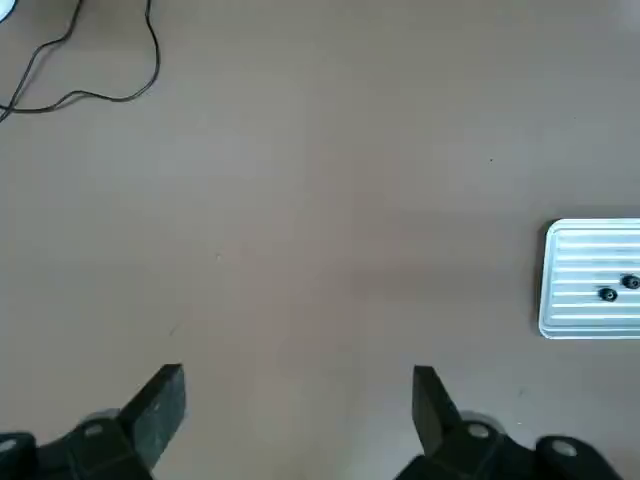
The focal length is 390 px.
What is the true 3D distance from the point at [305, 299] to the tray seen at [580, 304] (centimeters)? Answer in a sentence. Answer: The distance from the point at [305, 299] to the tray seen at [580, 304] is 44.9 cm.
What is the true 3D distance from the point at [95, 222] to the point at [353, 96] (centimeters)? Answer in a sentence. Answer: The distance from the point at [95, 222] to the point at [353, 96] is 44.6 cm.
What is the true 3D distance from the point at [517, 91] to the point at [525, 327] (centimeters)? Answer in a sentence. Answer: The distance from the point at [517, 91] to the point at [525, 327] is 37.7 cm.
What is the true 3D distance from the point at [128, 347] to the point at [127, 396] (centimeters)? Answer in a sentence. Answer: The distance from the point at [128, 347] to the point at [127, 396] is 8.9 cm.
